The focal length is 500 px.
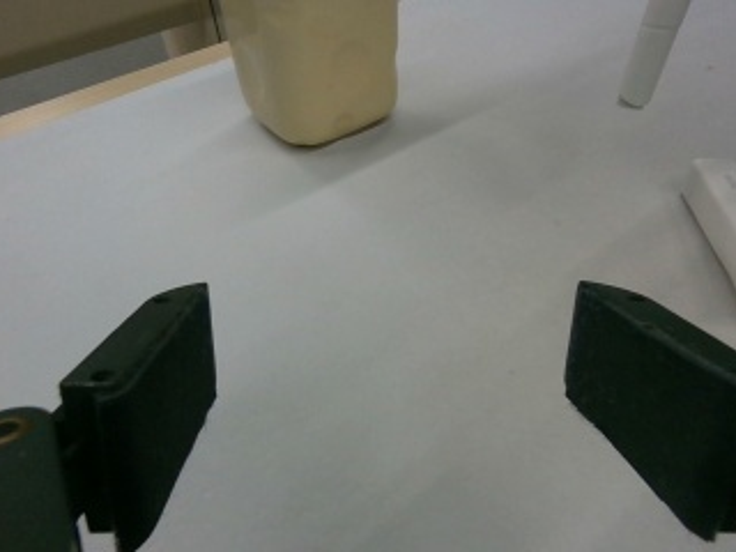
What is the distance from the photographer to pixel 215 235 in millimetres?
256

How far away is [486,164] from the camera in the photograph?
0.946 feet

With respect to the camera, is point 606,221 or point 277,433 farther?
point 606,221

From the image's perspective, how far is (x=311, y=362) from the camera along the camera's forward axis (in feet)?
0.647

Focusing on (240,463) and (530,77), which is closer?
(240,463)

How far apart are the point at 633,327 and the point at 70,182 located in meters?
0.321

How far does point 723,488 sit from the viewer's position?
69mm

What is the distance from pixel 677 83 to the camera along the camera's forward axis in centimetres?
34.2

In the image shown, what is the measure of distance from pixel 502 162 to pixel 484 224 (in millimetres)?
58

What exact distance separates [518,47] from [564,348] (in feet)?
0.977

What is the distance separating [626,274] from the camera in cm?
22.1

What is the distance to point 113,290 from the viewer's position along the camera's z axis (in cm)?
23.2

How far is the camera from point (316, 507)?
0.158m

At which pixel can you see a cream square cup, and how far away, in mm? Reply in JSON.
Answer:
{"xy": [323, 63], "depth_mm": 266}

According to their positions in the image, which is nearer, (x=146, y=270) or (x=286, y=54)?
(x=146, y=270)

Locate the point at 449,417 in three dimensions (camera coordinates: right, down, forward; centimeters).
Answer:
(2.9, 5.0, 17.8)

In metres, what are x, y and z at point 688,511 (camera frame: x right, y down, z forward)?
(0.047, 0.035, 0.074)

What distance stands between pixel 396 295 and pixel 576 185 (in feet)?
0.406
